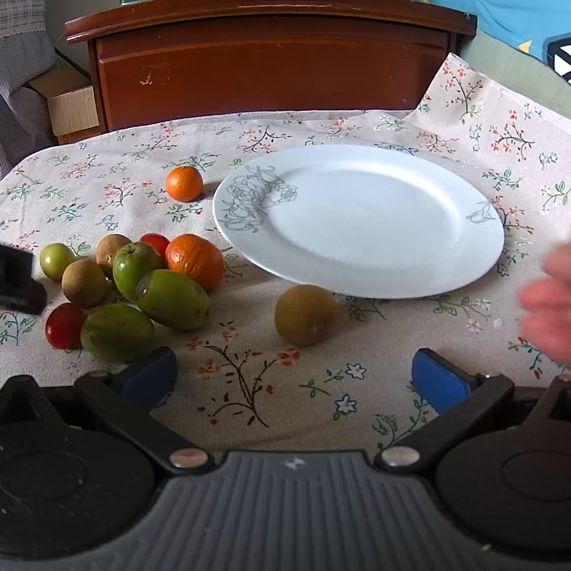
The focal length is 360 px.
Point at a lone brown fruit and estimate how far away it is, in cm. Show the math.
Pixel: (305, 314)
Endpoints: (294, 346), (314, 286)
Apparent size = √((314 - 294)² + (346 - 286)²) = 63 px
Real size ≈ 2.8 cm
Distance from the camera = focal length · real size / apparent size = 360 · 2.8 / 63 = 16.0 cm
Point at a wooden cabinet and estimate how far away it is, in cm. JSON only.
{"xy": [270, 58], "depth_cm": 36.2}
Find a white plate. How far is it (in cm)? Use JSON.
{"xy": [361, 218], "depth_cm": 24.5}
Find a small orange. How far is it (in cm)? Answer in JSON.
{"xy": [183, 182], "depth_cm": 26.0}
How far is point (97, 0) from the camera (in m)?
0.55
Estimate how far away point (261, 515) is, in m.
0.04
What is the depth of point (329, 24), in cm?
33.9
